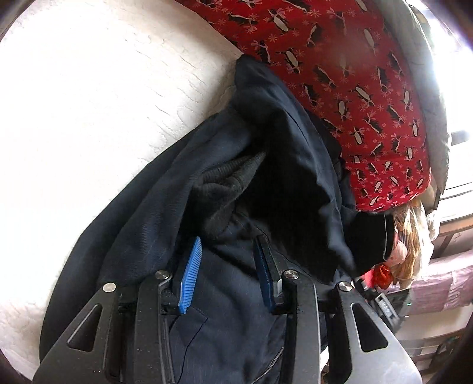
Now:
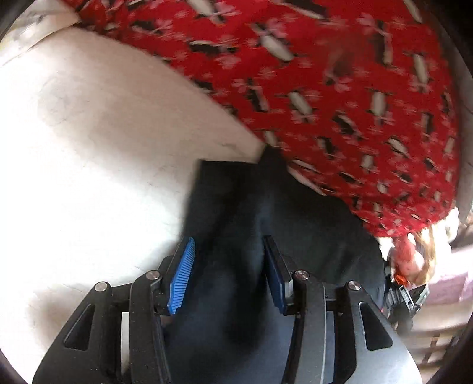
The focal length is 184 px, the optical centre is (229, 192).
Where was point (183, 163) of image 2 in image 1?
[219, 55]
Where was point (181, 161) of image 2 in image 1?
[218, 54]
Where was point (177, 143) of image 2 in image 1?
[217, 48]
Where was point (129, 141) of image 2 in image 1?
[195, 37]
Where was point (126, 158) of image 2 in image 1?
[193, 41]
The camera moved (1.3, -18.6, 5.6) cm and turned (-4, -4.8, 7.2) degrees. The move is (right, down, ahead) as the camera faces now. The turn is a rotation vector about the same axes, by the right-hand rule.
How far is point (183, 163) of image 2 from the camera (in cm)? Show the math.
In image 1: (219, 55)
Lens distortion: too large to triangulate
Depth ~ 14.1 cm
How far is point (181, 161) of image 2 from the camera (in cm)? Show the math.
In image 1: (218, 54)
Lens distortion: too large to triangulate
Depth ~ 14.1 cm
